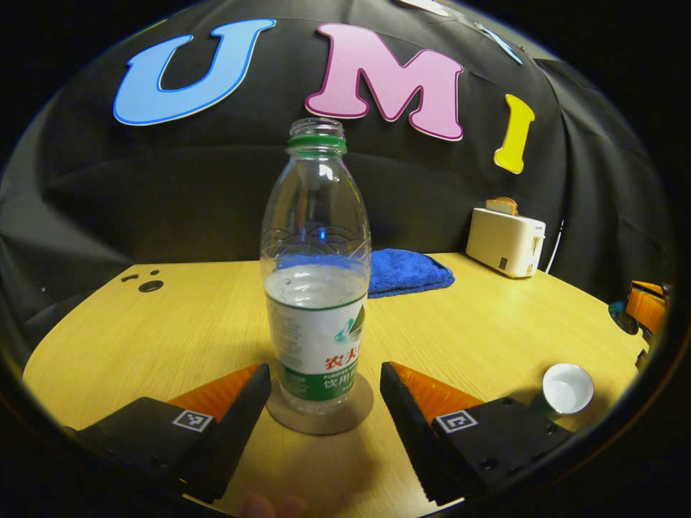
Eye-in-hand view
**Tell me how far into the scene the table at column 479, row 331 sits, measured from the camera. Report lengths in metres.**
0.281 m

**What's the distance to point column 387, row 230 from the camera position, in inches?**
19.4 in

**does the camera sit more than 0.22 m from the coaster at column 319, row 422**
No

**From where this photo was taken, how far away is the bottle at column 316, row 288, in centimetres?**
10.9 cm

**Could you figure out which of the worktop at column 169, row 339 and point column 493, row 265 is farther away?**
Point column 493, row 265

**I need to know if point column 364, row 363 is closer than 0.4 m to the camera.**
Yes

